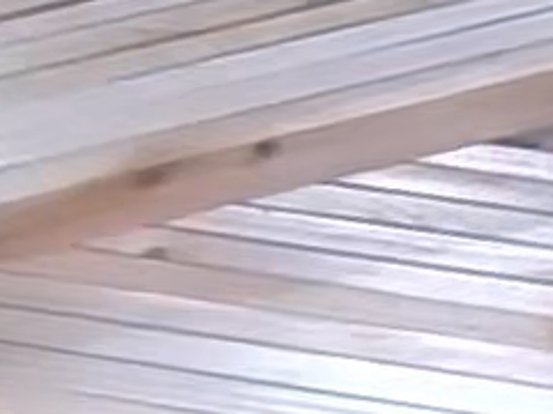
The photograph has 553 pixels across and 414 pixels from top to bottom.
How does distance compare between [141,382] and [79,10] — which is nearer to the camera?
[141,382]

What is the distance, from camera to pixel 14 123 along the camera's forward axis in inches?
23.83

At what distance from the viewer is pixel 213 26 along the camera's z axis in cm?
63.6

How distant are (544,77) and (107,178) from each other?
0.194 meters

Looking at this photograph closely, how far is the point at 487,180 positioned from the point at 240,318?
12.9cm

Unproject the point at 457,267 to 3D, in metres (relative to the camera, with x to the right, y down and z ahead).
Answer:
(0.077, 0.026, 0.595)

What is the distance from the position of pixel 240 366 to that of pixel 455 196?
0.126m

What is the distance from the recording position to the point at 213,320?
1.916 ft

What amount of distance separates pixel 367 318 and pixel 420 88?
10.3 centimetres

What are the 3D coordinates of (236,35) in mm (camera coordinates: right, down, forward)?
(-18, -76, 633)

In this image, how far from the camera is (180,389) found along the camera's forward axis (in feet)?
1.850

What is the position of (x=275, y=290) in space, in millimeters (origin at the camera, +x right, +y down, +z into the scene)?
(0, 35, 593)

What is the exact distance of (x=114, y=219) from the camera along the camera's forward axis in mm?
603

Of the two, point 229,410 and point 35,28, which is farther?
point 35,28

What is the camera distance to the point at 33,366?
575mm

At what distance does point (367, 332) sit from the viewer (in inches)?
22.76

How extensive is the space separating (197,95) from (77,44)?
0.205 feet

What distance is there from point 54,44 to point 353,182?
0.481 ft

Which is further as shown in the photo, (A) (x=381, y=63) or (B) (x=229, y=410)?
(A) (x=381, y=63)

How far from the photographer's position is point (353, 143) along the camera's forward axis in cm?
60.7

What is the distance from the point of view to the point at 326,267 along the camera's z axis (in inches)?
23.53
